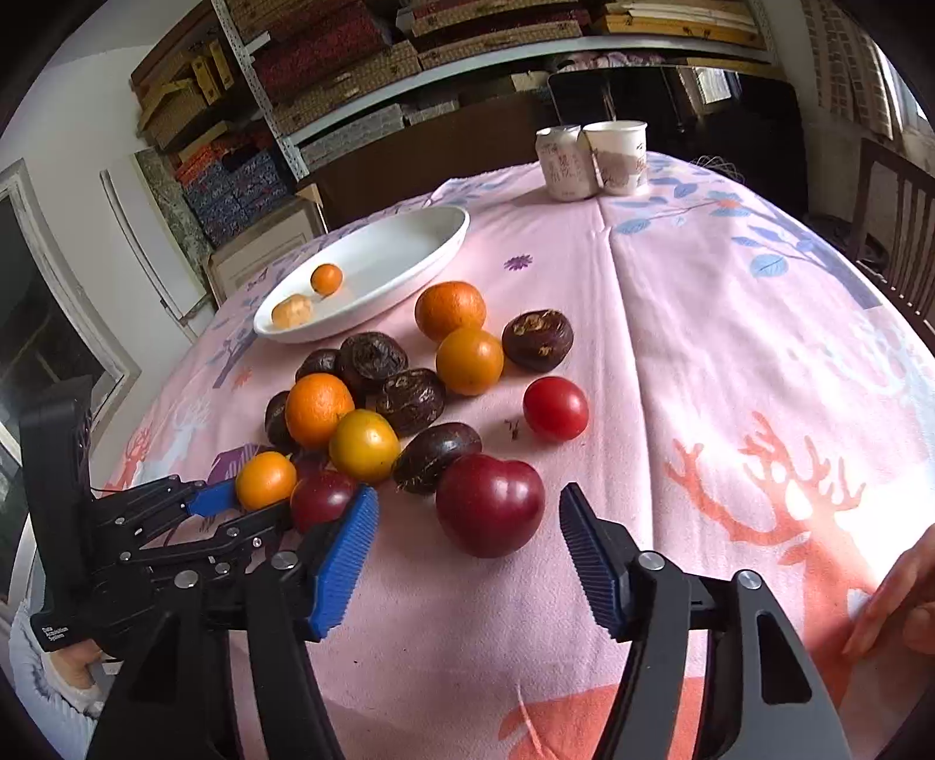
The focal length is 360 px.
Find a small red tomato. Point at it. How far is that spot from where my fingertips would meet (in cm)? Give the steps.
Where the fingertips would meet: at (473, 497), depth ≈ 12.9 cm
Small red tomato: at (553, 402), depth ≈ 15.3 cm
Forward = object depth - fingertip depth = 15.3 - 12.9 = 2.4 cm
Right of the fingertips ≈ 3.5 cm
Down from the fingertips ≈ -3.5 cm
Total distance = sqrt(forward^2 + right^2 + down^2) = sqrt(2.4^2 + 3.5^2 + (-3.5)^2) = 5.5 cm
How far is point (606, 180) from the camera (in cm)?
33.8
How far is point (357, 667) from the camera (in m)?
0.113
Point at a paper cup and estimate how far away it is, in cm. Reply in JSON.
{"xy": [618, 144], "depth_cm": 28.8}
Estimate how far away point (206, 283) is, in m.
1.256
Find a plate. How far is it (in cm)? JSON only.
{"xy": [397, 254], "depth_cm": 39.9}
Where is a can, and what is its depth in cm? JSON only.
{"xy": [563, 149], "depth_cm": 32.1}
